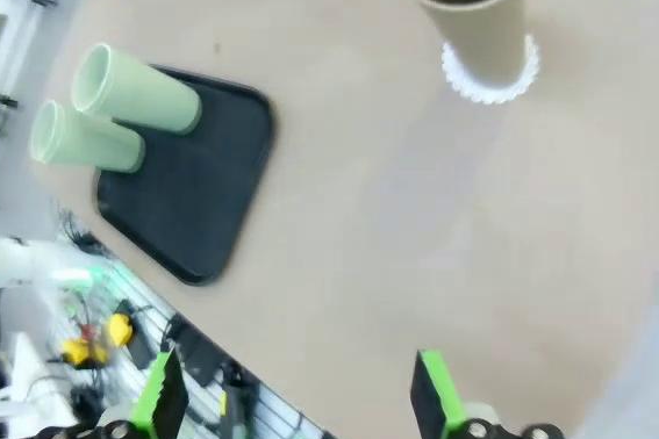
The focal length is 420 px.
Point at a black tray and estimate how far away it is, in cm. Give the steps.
Position in the image: (183, 208)
Opposite edges: (149, 255), (214, 79)
Size in pixels = sqrt((214 - 149)^2 + (255 - 79)^2) = 188 px
True size: about 26.2 cm
Distance from the camera = focal length * true size / size in pixels = 420 * 26.2 / 188 = 58.5 cm
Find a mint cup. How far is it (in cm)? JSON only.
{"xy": [115, 85], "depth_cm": 43.1}
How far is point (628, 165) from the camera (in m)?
0.28
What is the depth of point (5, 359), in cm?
290.1
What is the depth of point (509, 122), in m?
0.34
